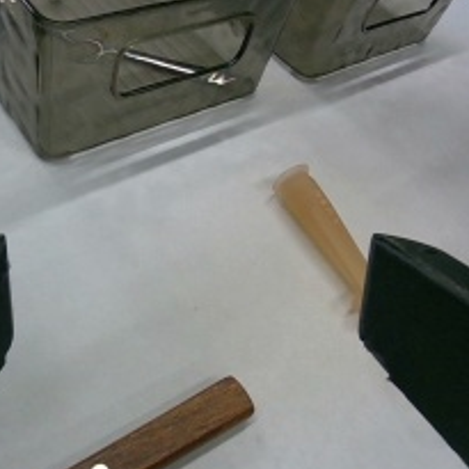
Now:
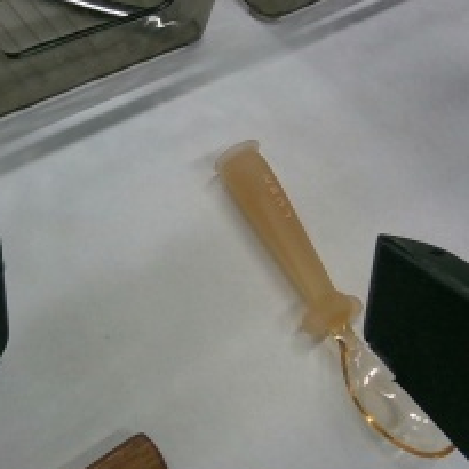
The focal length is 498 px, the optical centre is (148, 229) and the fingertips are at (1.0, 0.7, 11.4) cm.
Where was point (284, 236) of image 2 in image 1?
[334, 239]
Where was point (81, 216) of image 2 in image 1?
[170, 219]
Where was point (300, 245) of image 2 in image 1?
[348, 247]
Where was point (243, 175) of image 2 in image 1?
[297, 192]
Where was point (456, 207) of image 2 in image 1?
out of view
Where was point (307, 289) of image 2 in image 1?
[355, 282]
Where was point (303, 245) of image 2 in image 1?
[350, 247]
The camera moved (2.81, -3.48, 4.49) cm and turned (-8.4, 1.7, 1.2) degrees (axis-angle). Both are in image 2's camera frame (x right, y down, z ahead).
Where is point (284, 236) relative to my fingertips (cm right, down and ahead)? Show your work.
Same point in image 1: (334, 239)
Lens distortion: small
With the camera's turn undone = (334, 239) rotated by (8.4, -1.7, -1.2) degrees = (318, 162)
Disparity in y = 162 - 236 = -74 px
Pixels from centre = 162 - 229 = -67 px
Depth = (focal length × move down - pixels from centre × move ahead) / disparity = (498 × (-3.48) - (-67) × 4.49) / (-74) = (-1733.04 - (-300.83)) / (-74) = -1432.21 / (-74) = 19.4 cm
Right of the camera = (x - centre x) × depth / focal length = (284 - 148) × 19.4 / 498 = 5.3 cm
Down from the camera = (y - centre y) × depth / focal length = (236 - 229) × 19.4 / 498 = 0.3 cm
Offset = (right, down, depth) - fingertips = (5.3, 0.3, 19.4) - (1.0, 0.7, 11.4) = (4.3, -0.4, 8.0) cm
Would closing now pinch that exact spot? no
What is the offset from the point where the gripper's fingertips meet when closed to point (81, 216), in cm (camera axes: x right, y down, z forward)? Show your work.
Same point in image 1: (170, 219)
Lens distortion: small
With the camera's turn undone = (170, 219) rotated by (8.4, -1.7, -1.2) degrees = (154, 145)
Disparity in x = 154 - 81 = 73 px
Pixels from centre = 154 - 148 = 6 px
Depth = (focal length × move right - pixels from centre × move ahead) / disparity = (498 × 2.81 - 6 × 4.49) / 73 = (1399.38 - 26.94) / 73 = 1372.44 / 73 = 18.8 cm
Right of the camera = (x - centre x) × depth / focal length = (81 - 148) × 18.8 / 498 = -2.5 cm
Down from the camera = (y - centre y) × depth / focal length = (216 - 229) × 18.8 / 498 = -0.5 cm
Offset = (right, down, depth) - fingertips = (-2.5, -0.5, 18.8) - (1.0, 0.7, 11.4) = (-3.5, -1.2, 7.4) cm
Would closing now pinch that exact spot? no
